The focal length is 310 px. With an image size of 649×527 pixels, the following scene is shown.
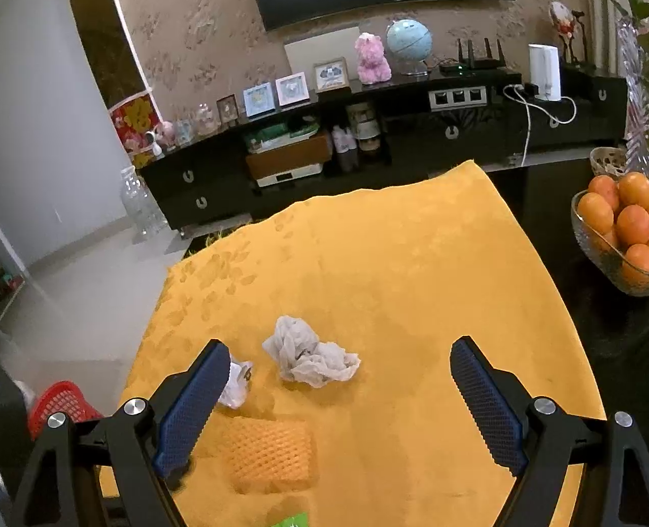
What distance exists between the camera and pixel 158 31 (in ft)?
3.719

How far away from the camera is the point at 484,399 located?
0.079 meters

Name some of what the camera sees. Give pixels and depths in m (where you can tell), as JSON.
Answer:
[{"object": "black TV cabinet", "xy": [394, 131], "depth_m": 1.058}, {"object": "tissue", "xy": [308, 351], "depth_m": 0.276}, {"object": "basket", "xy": [57, 405]}]

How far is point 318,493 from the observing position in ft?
0.651

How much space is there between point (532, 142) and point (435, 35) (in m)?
0.714

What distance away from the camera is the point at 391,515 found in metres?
0.171

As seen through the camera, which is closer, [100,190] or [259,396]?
[259,396]

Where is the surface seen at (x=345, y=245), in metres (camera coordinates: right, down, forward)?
(0.028, -0.025, 0.425)

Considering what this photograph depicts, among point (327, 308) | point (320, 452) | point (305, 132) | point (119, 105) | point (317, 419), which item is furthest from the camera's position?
point (119, 105)

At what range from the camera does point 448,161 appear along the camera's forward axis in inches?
43.63

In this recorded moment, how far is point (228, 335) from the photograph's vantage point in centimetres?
35.7

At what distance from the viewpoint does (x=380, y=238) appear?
414 mm

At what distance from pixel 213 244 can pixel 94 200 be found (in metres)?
2.051

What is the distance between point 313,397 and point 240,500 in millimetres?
120

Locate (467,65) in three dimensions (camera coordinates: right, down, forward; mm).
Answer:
(572, -813, 997)

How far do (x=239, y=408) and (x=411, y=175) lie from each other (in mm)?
1095

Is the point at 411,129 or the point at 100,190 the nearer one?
the point at 411,129

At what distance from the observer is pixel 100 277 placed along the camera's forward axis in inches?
59.95
